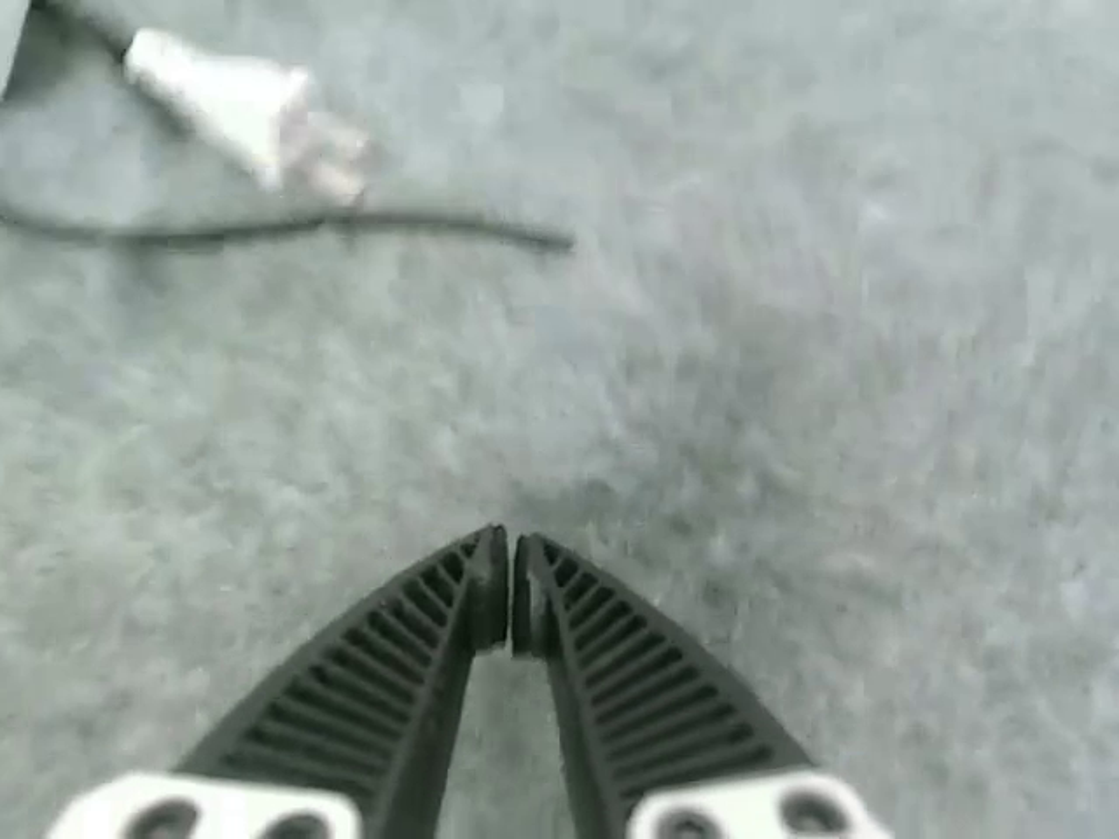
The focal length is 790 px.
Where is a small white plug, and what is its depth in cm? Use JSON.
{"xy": [250, 105], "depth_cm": 16.1}
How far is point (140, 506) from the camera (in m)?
0.148
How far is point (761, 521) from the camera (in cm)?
17.6
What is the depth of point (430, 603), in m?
0.110
